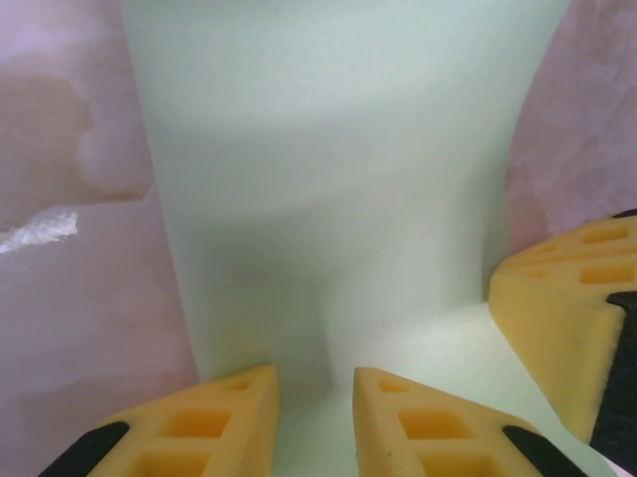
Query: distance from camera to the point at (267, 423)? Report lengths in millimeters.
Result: 80 millimeters.
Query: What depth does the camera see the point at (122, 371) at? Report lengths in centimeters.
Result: About 8.1 centimeters.
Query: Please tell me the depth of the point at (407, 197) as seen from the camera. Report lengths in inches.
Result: 4.0 inches.
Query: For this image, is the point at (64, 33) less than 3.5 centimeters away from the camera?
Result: No.
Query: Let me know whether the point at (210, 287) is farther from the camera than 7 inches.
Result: No.
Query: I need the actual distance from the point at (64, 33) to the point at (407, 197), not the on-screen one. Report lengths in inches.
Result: Estimated: 3.1 inches.
